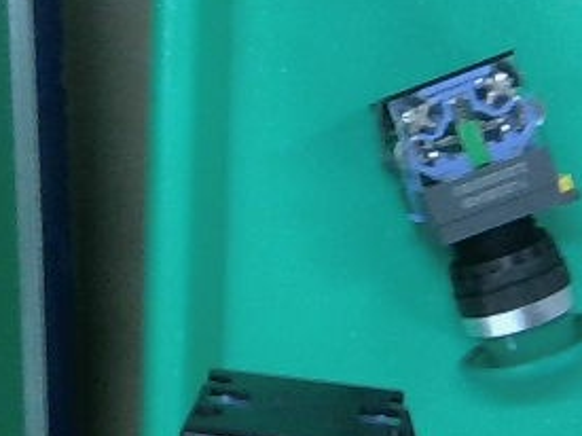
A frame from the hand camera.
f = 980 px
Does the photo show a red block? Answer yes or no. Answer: No
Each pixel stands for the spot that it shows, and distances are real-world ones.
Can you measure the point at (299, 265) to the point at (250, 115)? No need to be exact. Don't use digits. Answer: Forty-three millimetres
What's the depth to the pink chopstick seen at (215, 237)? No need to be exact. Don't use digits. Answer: No pink chopstick in this image
